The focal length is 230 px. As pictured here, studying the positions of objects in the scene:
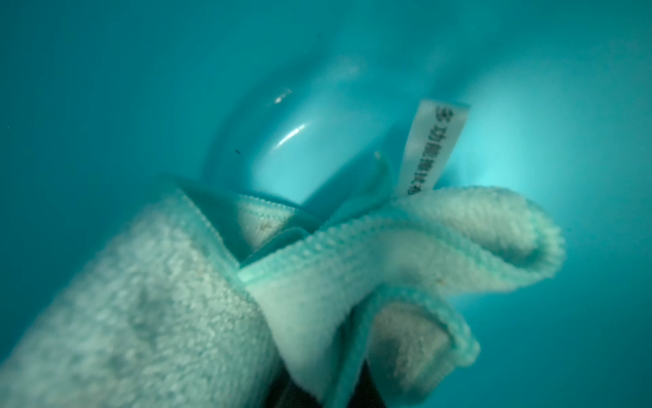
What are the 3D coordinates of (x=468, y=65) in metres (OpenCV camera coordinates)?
(0.044, -0.038, 0.070)

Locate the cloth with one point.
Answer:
[168, 303]

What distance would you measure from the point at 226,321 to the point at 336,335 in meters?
0.035

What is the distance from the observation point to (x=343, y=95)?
85 mm

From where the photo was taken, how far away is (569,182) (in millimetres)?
81

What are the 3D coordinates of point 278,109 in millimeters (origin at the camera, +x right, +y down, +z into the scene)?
(-18, -32, 87)

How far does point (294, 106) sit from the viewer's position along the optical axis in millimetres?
87

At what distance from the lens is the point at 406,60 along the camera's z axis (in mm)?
75

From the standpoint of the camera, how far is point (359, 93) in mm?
84

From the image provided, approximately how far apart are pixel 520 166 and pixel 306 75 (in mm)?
85

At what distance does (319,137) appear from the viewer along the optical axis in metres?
0.092

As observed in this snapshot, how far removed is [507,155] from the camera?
84mm

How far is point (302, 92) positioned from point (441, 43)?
47 mm

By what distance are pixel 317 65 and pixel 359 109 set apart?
0.068 ft

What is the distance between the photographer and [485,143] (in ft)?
0.273
